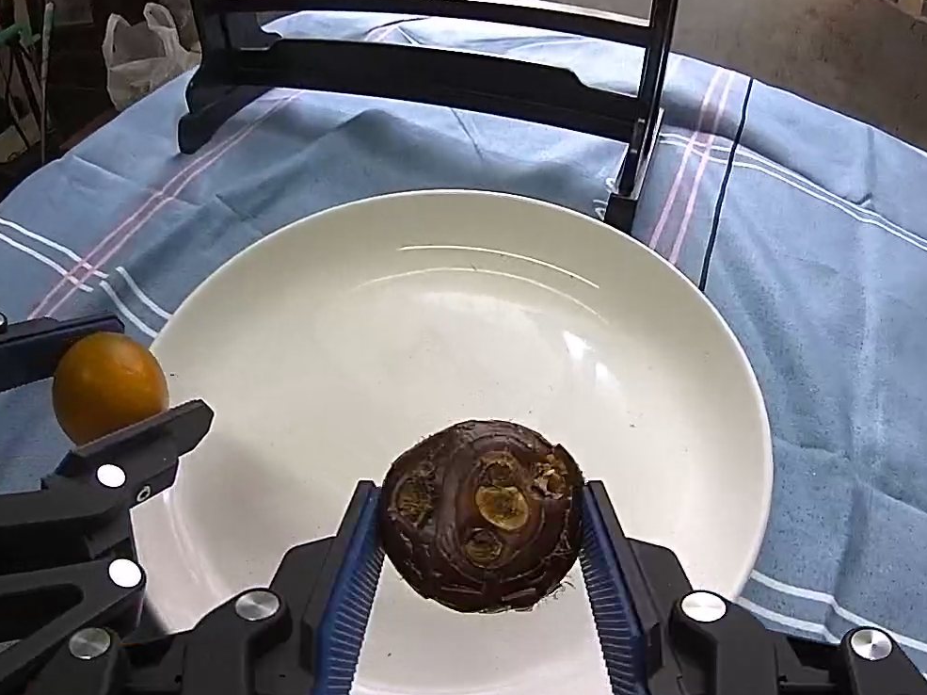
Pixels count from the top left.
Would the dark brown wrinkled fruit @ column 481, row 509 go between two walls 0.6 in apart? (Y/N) N.
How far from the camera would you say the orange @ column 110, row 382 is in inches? Around 5 in.
